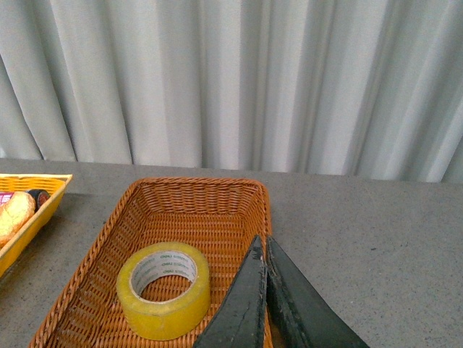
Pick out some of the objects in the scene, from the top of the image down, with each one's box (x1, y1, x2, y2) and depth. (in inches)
1. gray curtain: [0, 0, 463, 182], 23.6 in
2. yellow tray: [0, 174, 72, 277], 21.3 in
3. brown wicker basket: [30, 178, 271, 347], 20.4 in
4. bread roll: [0, 191, 35, 248], 17.7 in
5. yellow tape roll: [116, 242, 211, 340], 12.4 in

